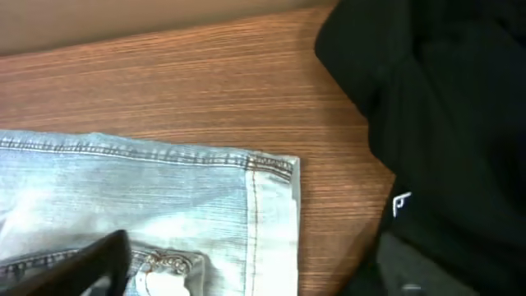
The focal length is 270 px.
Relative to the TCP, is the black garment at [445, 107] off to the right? Yes
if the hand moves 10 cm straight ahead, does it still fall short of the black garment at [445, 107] No
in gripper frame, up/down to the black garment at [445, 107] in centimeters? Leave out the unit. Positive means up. 2.9
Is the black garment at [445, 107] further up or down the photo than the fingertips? Up
